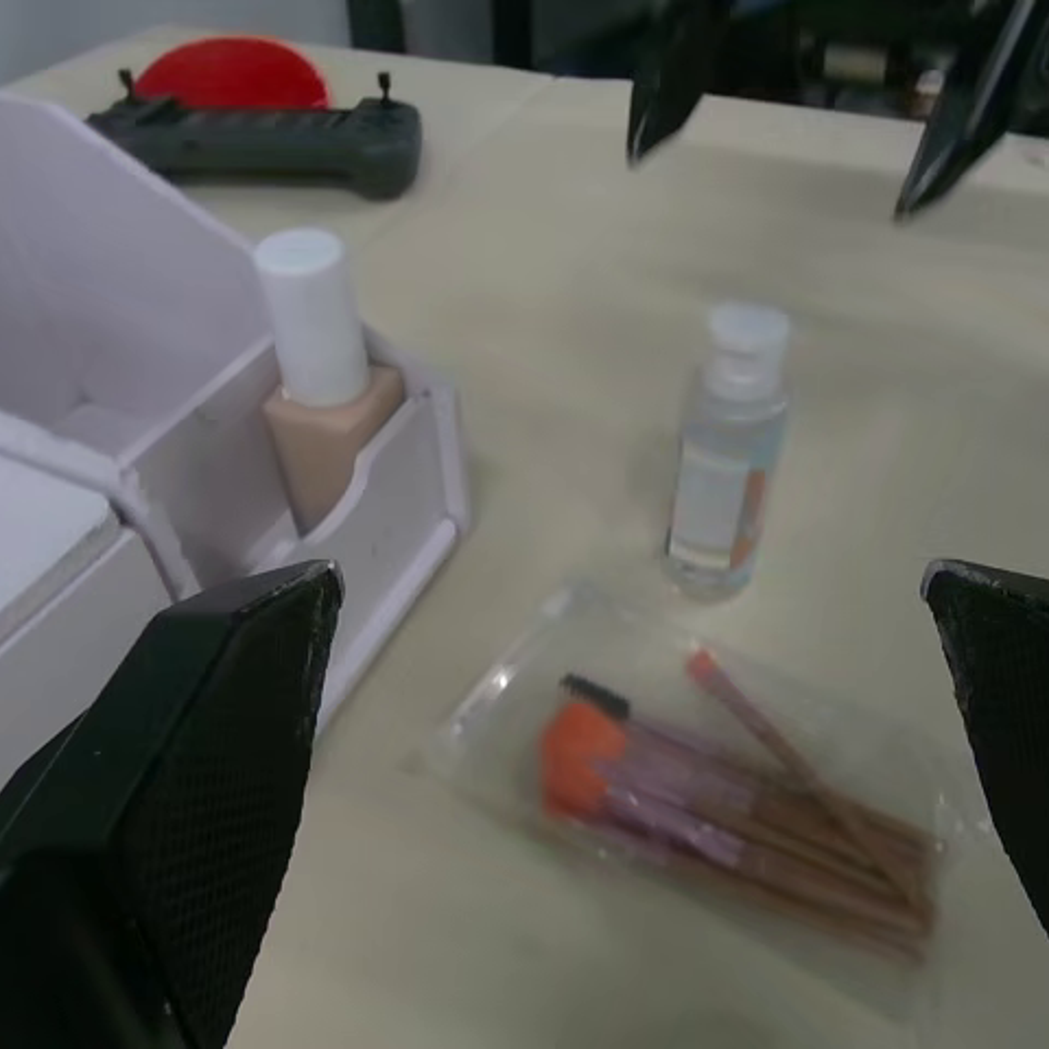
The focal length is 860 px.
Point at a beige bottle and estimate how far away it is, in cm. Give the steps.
Pixel: (339, 398)
Opposite edges: (285, 231), (353, 466)
Apparent span = sqrt((353 - 285)**2 + (466 - 231)**2) = 245 px
True span ~ 6.9 cm
Depth = focal length * true span / apparent span = 860 * 6.9 / 245 = 24.2 cm
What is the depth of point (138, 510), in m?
0.168
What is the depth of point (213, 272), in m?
0.274
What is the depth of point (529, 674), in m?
0.272
